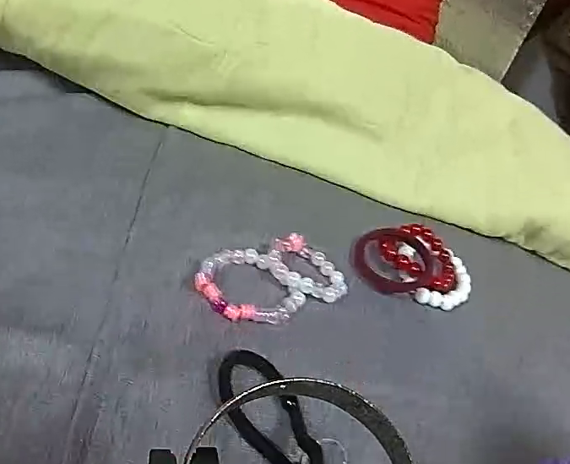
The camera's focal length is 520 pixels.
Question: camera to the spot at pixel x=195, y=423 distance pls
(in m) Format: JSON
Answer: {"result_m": 0.185}

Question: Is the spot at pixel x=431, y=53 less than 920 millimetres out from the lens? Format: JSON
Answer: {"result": true}

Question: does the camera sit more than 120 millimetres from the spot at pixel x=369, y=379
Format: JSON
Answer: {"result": true}

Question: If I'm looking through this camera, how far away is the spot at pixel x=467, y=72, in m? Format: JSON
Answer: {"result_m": 0.497}

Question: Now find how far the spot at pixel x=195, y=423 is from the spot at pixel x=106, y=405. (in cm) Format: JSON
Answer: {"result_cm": 3.5}

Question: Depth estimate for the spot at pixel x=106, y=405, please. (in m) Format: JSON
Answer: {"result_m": 0.175}

